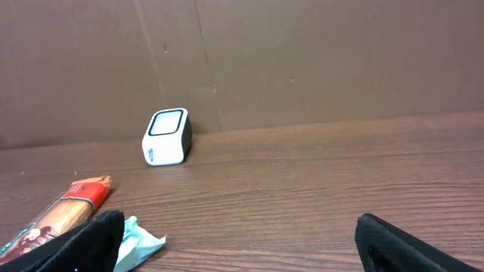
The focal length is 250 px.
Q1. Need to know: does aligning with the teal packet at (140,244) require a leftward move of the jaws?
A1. yes

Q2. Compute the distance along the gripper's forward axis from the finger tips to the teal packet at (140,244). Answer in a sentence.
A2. The approach depth from the fingertips to the teal packet at (140,244) is about 5.7 in.

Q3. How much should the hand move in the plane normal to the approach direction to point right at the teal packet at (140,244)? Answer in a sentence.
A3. The sideways and vertical offset from the gripper's axis to the teal packet at (140,244) is 4.9 in left and 7.0 in down.

